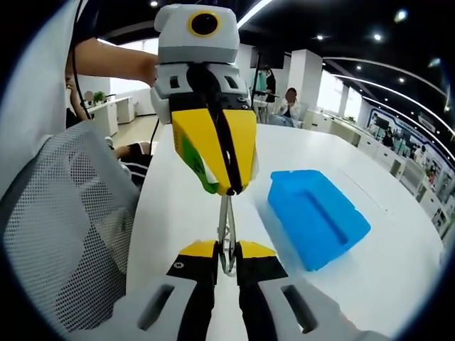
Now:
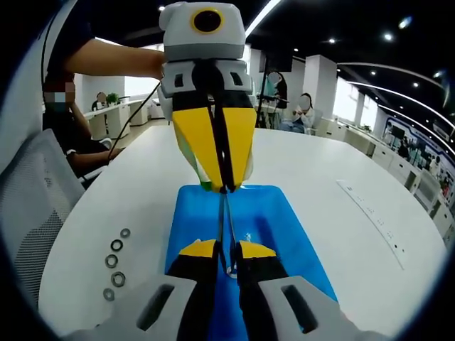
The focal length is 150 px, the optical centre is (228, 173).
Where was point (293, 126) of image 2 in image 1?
[285, 120]
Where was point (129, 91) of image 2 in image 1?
[114, 89]
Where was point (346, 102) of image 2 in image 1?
[331, 95]
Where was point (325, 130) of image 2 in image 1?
[311, 122]
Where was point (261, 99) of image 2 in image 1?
[253, 94]
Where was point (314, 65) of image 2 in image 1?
[300, 59]
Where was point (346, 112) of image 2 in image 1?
[330, 104]
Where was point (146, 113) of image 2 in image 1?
[132, 110]
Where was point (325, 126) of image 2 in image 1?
[310, 117]
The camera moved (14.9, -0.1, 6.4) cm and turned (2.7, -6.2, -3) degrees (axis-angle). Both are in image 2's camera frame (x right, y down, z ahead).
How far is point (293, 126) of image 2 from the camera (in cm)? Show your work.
In image 1: (285, 120)
Lens distortion: too large to triangulate
Depth by eye ≈ 193.9 cm
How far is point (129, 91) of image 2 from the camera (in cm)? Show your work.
In image 1: (114, 89)
Lens distortion: too large to triangulate
Depth by eye ≈ 332.2 cm
